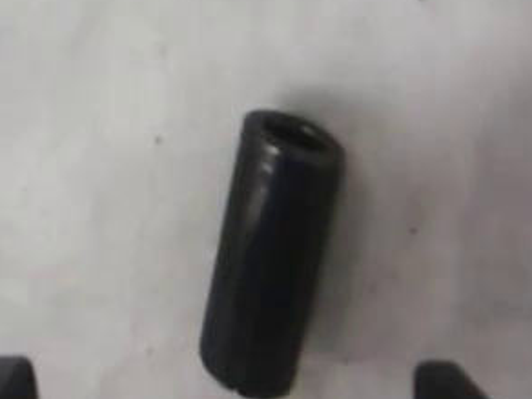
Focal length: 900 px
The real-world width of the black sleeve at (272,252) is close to 0.016 metres.
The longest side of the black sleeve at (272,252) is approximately 0.044 metres.
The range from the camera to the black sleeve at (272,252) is 0.134 metres.
